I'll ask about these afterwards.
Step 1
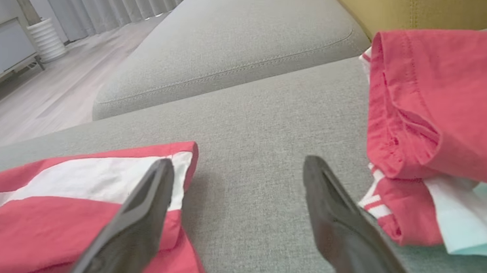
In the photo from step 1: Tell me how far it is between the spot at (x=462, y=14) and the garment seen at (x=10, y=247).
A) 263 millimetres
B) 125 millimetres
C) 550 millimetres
C
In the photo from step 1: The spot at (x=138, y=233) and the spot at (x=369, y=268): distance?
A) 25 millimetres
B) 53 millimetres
B
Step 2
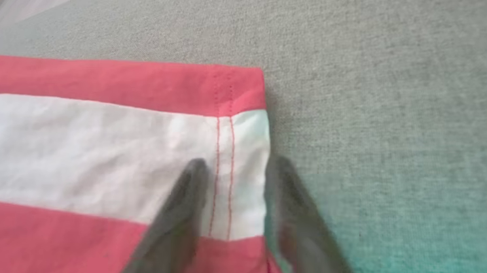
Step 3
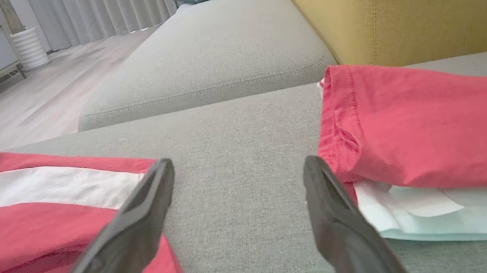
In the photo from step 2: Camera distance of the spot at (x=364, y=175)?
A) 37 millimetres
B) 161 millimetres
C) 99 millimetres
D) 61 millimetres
C
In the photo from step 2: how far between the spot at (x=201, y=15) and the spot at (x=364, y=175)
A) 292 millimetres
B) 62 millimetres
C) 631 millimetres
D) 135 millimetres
D
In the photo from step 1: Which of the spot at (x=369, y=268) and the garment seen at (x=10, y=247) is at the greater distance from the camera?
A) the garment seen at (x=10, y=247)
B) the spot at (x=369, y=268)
A
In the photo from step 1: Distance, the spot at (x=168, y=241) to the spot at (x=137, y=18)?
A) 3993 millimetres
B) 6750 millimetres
A
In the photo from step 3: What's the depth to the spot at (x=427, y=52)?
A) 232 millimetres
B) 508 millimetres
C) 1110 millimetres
B
